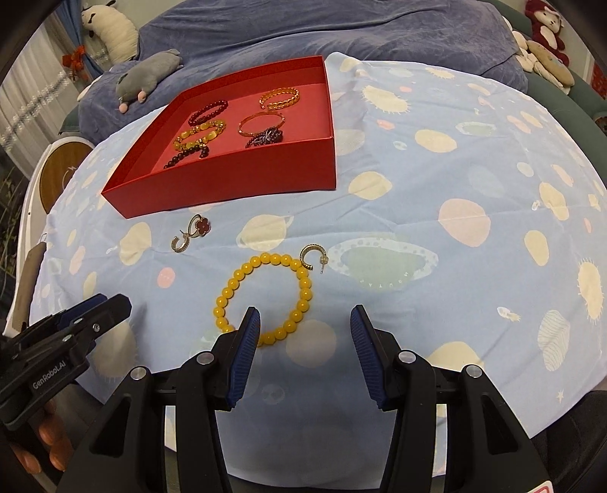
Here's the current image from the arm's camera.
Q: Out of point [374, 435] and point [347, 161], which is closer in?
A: Point [374, 435].
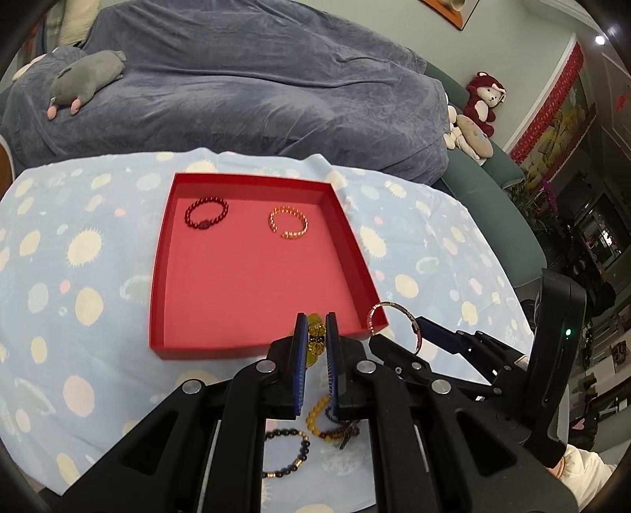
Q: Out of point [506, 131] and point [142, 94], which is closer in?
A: Point [142, 94].
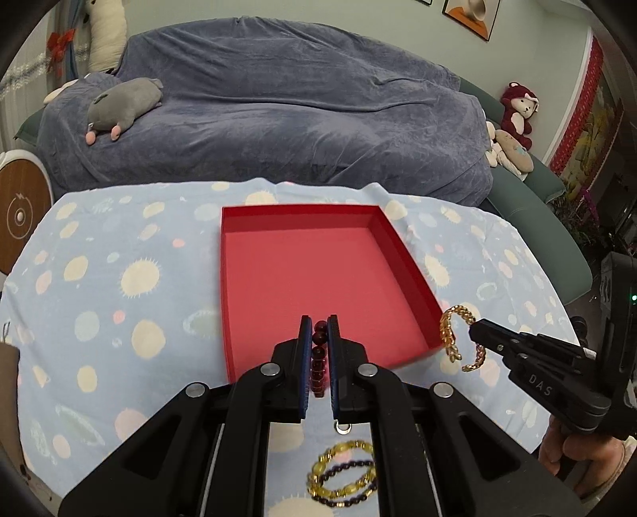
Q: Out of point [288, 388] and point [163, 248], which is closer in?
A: Point [288, 388].
